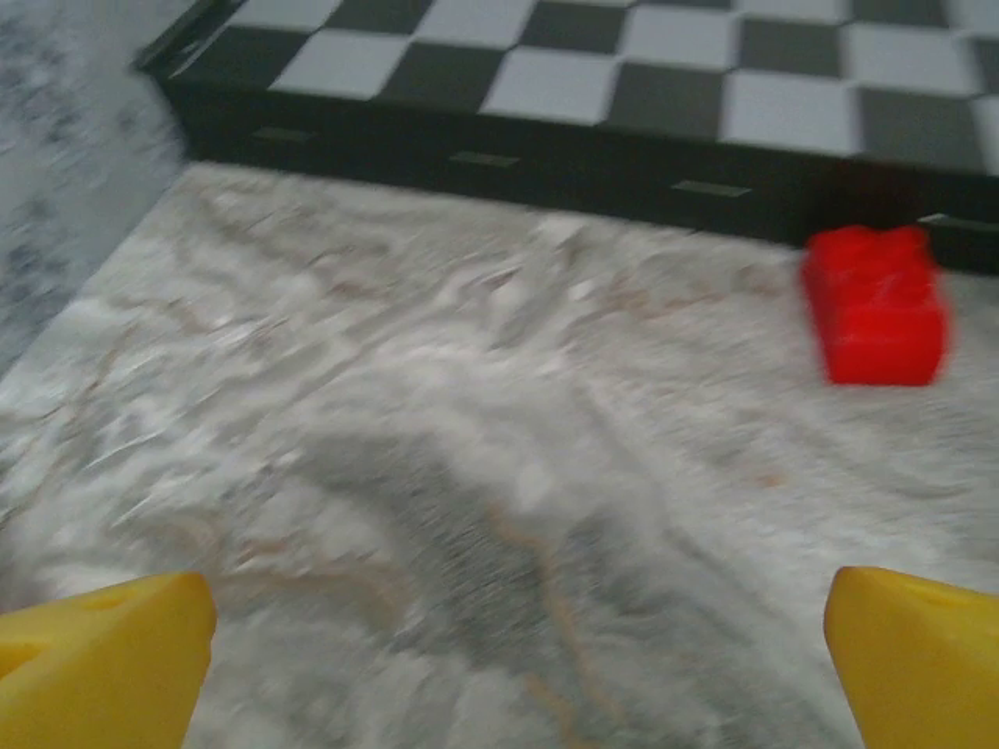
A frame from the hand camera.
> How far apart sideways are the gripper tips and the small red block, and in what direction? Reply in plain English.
To be in line with the small red block, the fingertips should slide 10.9 cm to the right.
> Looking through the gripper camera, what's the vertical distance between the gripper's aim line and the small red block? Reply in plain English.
The gripper's vertical error to the small red block, expressed in its own frame, is 1.2 cm up.
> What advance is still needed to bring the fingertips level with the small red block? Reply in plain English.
For the fingertips to be even with the small red block, the arm must advance 10.8 cm.
